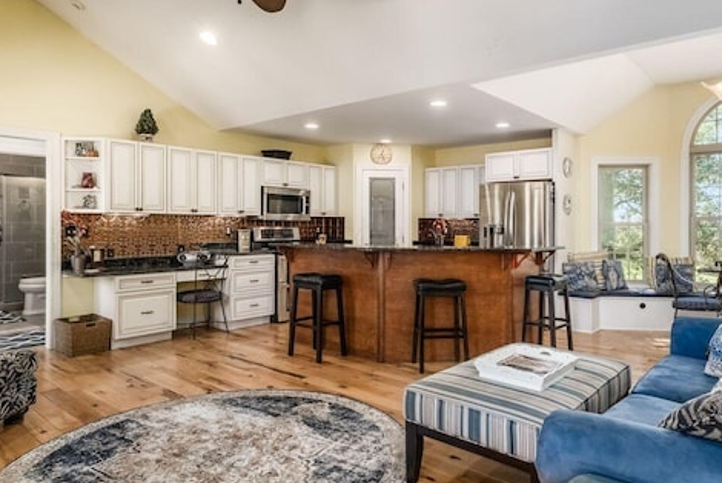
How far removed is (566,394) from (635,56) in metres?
4.59

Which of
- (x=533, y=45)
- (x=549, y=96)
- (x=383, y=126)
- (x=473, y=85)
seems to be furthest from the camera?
(x=383, y=126)

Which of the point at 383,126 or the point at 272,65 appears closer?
the point at 272,65

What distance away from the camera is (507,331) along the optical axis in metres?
4.39

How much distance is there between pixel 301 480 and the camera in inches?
97.0

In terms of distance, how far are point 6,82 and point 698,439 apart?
605 centimetres

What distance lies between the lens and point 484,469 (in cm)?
257

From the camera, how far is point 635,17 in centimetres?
311

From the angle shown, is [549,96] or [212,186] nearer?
[549,96]

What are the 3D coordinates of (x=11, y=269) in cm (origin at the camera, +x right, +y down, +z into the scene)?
(-486, 40, 737)

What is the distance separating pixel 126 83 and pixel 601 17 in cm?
500

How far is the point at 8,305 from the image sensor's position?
7.38 meters

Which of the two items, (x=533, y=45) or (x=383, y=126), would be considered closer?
(x=533, y=45)

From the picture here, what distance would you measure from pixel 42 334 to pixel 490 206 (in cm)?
559

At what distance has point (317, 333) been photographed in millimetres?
4665

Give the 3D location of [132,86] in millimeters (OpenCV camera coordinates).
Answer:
(-2584, -1762, 5891)

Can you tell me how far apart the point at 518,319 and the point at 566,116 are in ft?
8.78

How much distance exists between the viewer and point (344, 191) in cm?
759

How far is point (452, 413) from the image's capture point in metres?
2.23

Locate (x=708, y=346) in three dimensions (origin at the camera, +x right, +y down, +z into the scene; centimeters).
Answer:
(206, 62, 283)

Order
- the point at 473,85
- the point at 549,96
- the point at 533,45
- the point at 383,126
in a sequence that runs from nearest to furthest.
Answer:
the point at 533,45 < the point at 473,85 < the point at 549,96 < the point at 383,126

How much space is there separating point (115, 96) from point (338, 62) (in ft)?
9.15

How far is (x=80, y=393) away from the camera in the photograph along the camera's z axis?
153 inches
